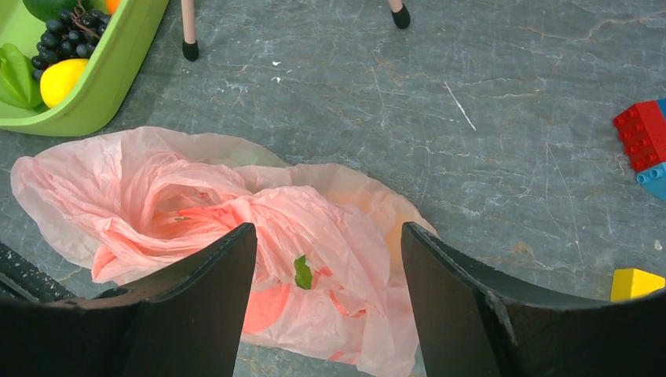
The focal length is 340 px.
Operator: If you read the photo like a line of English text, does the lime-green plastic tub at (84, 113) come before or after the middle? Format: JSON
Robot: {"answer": "before"}
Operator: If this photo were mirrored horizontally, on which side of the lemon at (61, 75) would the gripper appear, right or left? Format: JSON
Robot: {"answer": "left"}
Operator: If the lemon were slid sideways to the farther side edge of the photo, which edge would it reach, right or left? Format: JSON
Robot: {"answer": "right"}
